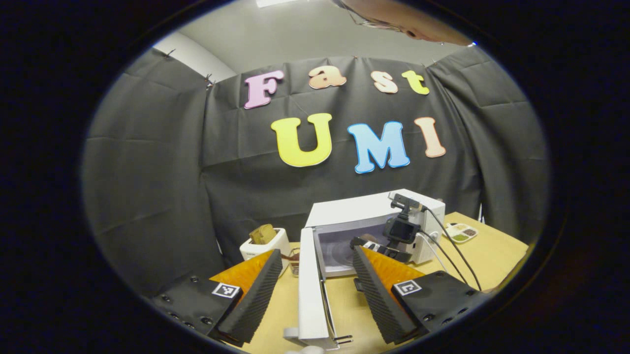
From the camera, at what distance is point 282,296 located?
0.38 metres

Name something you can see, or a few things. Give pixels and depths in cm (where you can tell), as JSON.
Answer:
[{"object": "toaster", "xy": [266, 244], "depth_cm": 52.4}, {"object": "open door", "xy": [310, 290], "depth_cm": 16.6}, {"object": "microwave", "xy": [374, 216], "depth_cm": 40.9}, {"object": "small snack tray", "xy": [461, 232]}, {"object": "worktop", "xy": [491, 255]}]

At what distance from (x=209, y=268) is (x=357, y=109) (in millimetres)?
1412

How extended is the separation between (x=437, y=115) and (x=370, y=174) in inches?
30.99

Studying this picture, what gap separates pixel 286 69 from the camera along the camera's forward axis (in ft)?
2.87

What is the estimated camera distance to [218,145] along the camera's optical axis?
2.632 feet

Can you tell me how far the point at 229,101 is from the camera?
0.85 m

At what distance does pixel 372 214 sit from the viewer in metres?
0.43

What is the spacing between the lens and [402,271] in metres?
0.08

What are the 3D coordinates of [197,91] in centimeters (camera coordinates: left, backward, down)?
(84.5, -72.4, -72.6)

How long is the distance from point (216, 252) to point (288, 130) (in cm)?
94.4

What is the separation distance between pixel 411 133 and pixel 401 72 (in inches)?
26.41

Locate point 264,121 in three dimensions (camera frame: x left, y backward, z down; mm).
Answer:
(295, -848, -397)

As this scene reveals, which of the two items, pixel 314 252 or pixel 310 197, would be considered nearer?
pixel 314 252

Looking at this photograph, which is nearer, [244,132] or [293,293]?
[293,293]

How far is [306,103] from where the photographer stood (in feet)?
2.83

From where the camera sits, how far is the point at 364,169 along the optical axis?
2.756 feet

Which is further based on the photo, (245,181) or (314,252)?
(245,181)
